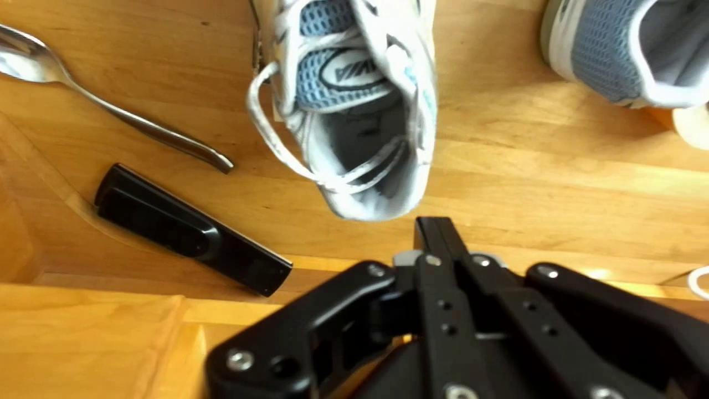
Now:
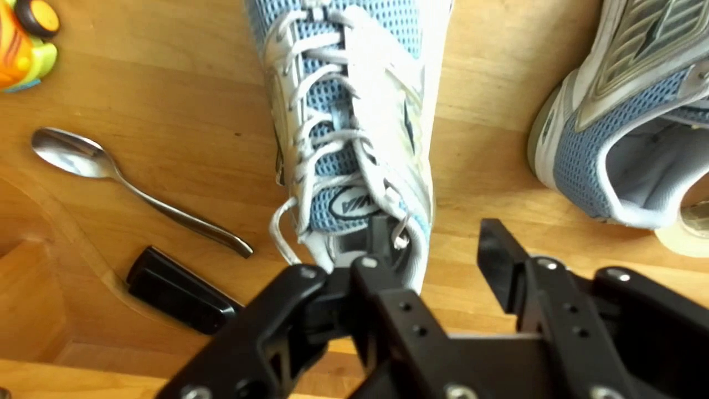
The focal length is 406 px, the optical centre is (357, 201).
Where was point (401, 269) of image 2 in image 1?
[405, 157]
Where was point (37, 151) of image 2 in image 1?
out of view
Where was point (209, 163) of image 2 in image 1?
[174, 61]
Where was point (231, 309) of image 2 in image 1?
[215, 230]
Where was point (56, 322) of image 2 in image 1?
[23, 251]
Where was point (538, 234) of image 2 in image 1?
[544, 135]
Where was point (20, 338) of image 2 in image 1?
out of view
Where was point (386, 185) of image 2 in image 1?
[390, 42]
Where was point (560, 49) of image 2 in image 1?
out of view
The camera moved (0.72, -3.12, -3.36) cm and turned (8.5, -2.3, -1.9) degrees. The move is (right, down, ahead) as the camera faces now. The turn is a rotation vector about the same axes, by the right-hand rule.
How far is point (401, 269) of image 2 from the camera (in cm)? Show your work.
In image 1: (405, 157)
Lens distortion: small
Corrected for the turn = (405, 157) rotated by (-8.5, 2.3, 1.9) degrees = (422, 219)
Disparity in y = 219 − 269 = -50 px
Pixels from centre = 219 − 201 = 18 px
Depth = (focal length × move down − pixels from centre × move ahead) / disparity = (406 × (-3.12) − 18 × (-3.36)) / (-50) = (-1266.72 − (-60.48)) / (-50) = -1206.24 / (-50) = 24.1 cm
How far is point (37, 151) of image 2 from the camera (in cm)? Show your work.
In image 1: out of view, so can't triangulate
Depth ≈ 34.1 cm
